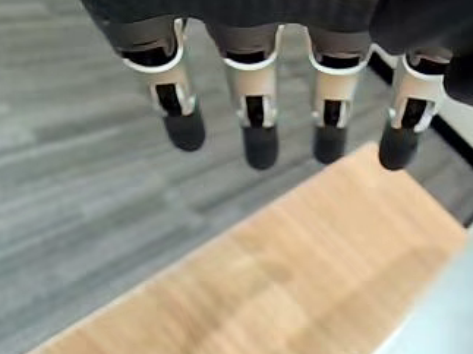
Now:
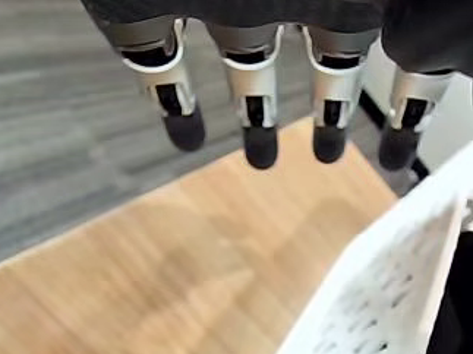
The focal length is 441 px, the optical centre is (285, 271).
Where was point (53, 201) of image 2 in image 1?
[133, 244]
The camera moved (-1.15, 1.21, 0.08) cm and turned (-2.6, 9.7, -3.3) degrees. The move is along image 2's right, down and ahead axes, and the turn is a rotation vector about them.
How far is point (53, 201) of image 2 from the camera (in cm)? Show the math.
Same point in image 1: (133, 244)
Lens distortion: small
Without the rotation = (133, 244) rotated by (2.6, -9.7, 3.3) degrees = (45, 209)
Shift in x = 45 - 53 = -8 px, too small to triangulate
Depth ≈ 62.6 cm
